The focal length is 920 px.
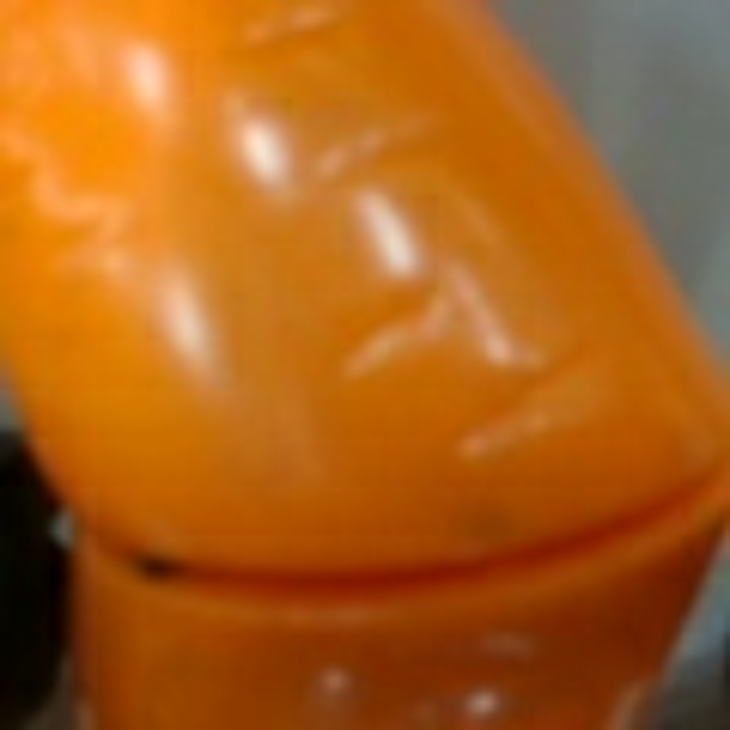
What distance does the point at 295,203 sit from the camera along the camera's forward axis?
0.036 metres

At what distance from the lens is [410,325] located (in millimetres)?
36

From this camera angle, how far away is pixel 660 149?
0.208 ft

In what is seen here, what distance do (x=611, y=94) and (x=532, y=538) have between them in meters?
0.038

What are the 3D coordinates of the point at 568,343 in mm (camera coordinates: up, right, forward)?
(2, 7, 38)

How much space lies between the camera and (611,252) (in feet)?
0.137

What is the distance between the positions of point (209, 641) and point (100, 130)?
0.071 feet

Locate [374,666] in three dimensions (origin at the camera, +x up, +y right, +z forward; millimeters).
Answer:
(-11, -1, 38)

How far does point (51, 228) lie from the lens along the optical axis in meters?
0.038

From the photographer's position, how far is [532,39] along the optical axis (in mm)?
61

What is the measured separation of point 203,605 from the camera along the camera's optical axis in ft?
0.129

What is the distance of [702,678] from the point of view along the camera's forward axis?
0.080 meters

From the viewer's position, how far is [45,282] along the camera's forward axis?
38mm

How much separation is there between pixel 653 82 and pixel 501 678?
0.138 feet

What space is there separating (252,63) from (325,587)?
0.021 meters

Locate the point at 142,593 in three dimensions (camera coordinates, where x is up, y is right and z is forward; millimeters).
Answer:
(-9, -11, 41)
